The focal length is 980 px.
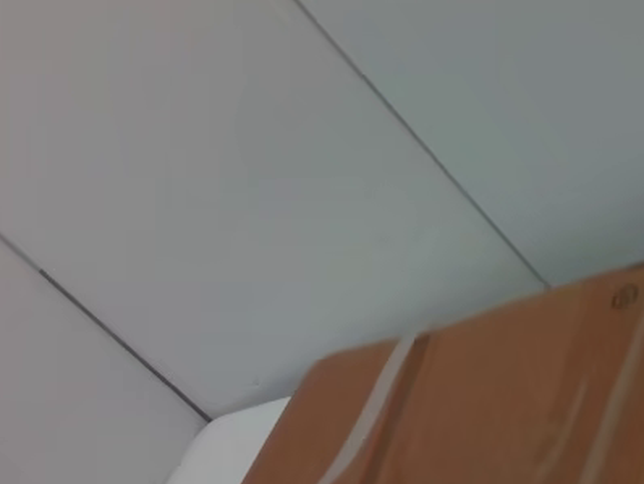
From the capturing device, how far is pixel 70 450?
926 mm

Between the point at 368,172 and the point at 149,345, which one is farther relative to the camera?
the point at 149,345

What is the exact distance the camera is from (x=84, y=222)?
2.870 feet

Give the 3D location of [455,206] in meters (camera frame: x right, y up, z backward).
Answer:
(0.098, 0.026, -0.718)

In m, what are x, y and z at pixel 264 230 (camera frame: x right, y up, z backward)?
(-0.047, 0.009, -0.805)

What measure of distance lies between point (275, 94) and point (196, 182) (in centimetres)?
12.2

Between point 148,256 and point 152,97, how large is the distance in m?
0.172

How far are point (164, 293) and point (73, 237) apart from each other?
3.69 inches

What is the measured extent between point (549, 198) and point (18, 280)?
0.511m

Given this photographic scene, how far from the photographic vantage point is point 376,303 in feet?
2.669

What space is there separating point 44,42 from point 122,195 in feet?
0.463

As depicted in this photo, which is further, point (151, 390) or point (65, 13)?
point (151, 390)

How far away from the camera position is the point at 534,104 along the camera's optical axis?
0.628 meters

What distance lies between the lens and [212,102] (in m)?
0.740

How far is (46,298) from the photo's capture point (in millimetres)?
940

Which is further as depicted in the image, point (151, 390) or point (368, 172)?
point (151, 390)

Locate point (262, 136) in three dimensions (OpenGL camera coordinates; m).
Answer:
(-0.044, 0.079, -0.743)

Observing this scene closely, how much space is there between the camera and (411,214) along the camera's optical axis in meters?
0.739

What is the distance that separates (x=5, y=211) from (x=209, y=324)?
20.7 cm

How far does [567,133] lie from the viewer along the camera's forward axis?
24.82 inches

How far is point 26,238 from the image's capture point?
913mm
